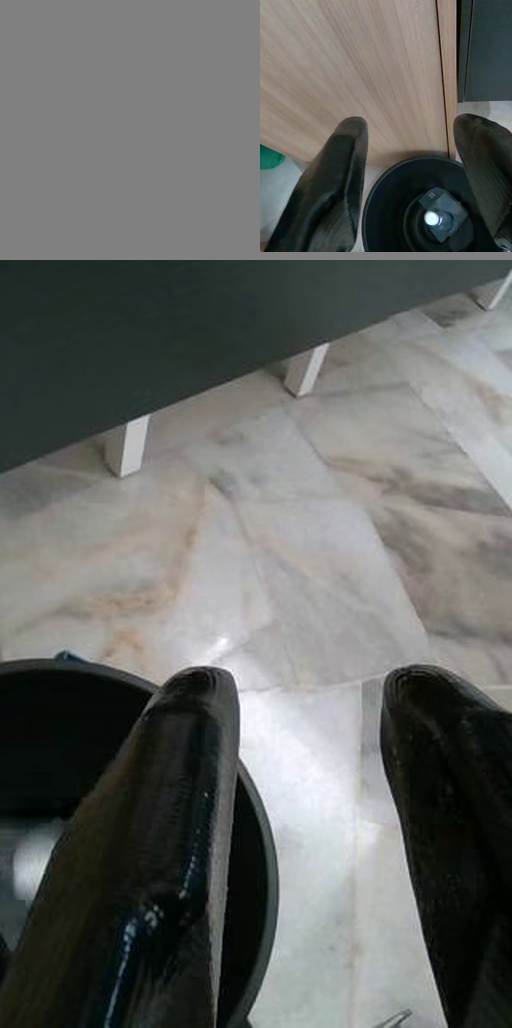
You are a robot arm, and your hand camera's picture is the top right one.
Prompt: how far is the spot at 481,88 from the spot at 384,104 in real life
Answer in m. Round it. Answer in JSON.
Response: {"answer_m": 0.32}

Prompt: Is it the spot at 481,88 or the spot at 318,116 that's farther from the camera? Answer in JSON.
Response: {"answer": "spot at 481,88"}

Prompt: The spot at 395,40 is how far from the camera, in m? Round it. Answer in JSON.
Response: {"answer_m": 0.20}

